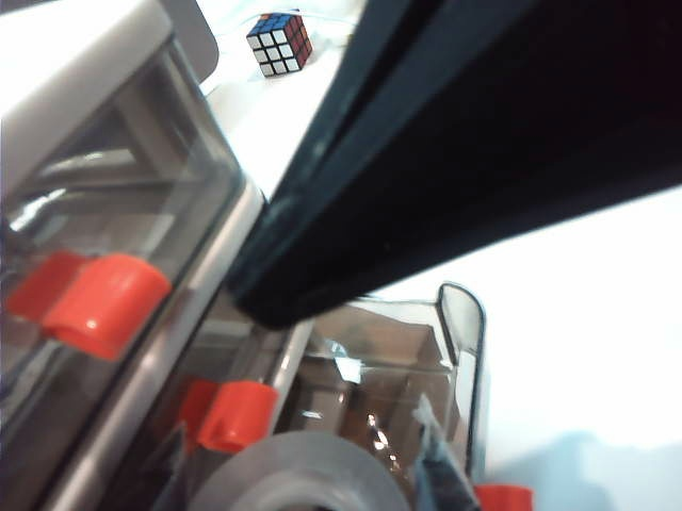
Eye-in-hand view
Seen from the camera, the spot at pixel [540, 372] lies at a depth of 276 millimetres.
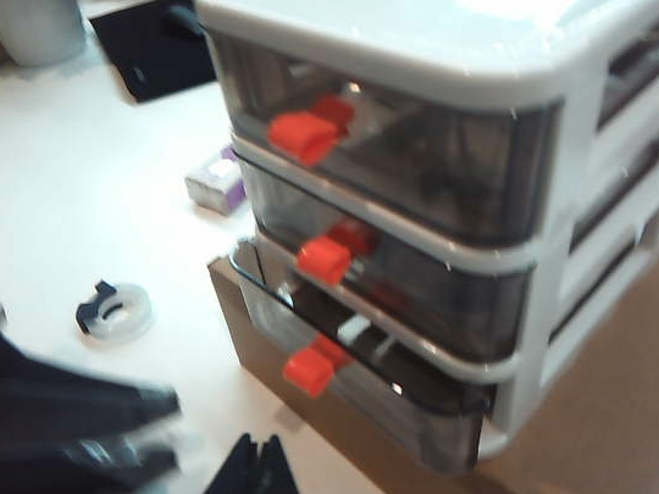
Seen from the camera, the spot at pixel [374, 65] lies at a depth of 143 millimetres.
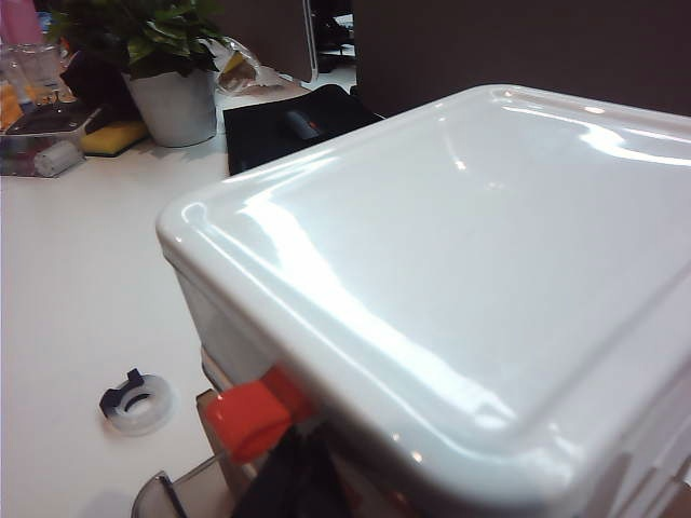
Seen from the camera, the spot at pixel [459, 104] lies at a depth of 204 millimetres.
